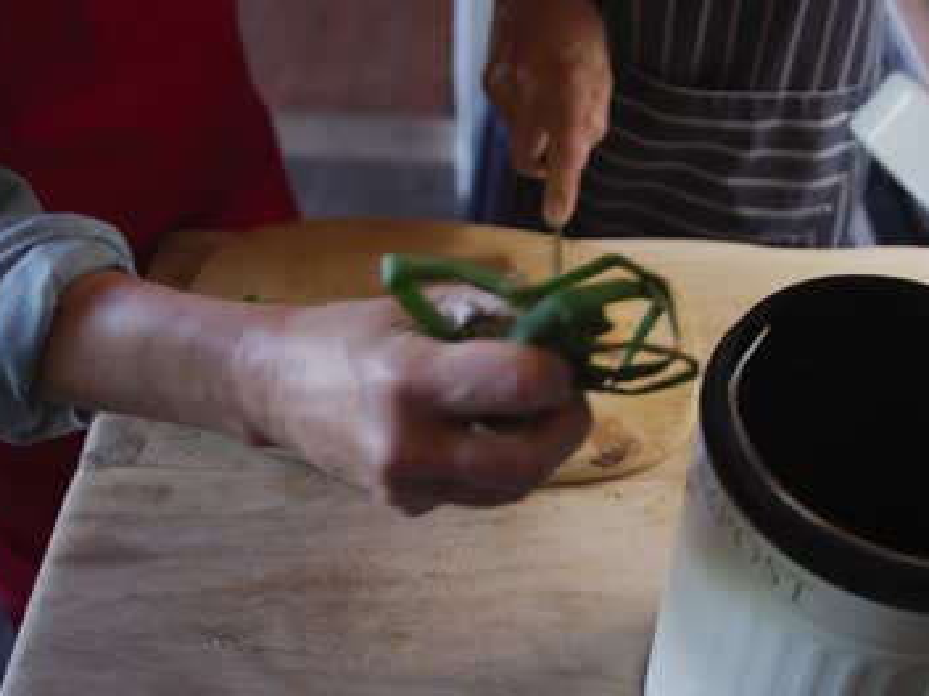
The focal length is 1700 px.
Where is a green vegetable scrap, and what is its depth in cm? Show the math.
Pixel: (558, 317)
Edge pixels: (381, 275), (695, 359)
Size in the image = sqrt((695 - 381)^2 + (359 - 275)^2) = 325 px
Actual size ≈ 12.5 cm
Depth = focal length * actual size / size in the image = 1700 * 12.5 / 325 = 65.4 cm
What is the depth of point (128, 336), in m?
0.752
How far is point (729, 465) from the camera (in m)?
0.673
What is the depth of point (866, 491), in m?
0.767
